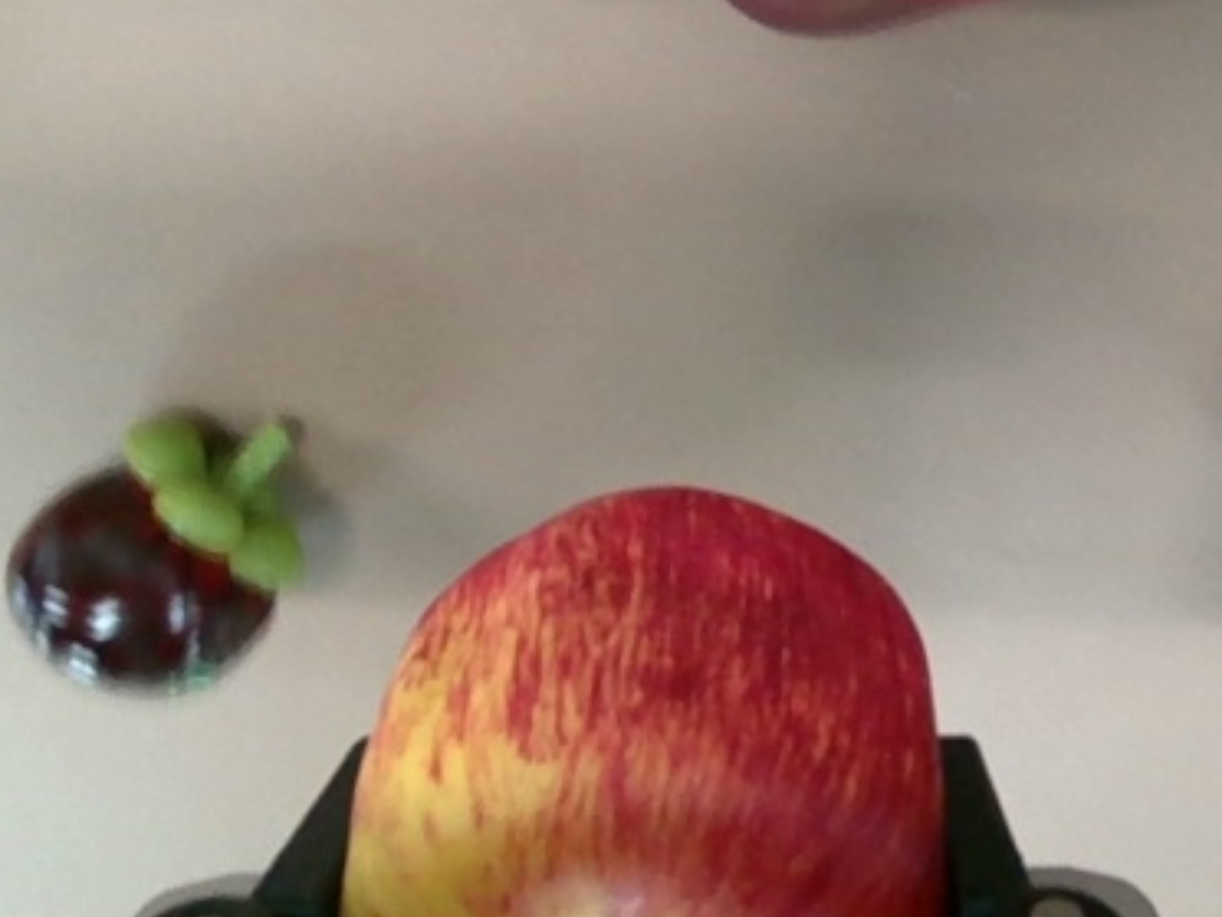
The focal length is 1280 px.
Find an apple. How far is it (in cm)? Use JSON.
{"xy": [648, 849], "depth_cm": 12.0}
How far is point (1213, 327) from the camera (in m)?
0.287
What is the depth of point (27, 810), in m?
0.434
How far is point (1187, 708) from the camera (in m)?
0.359
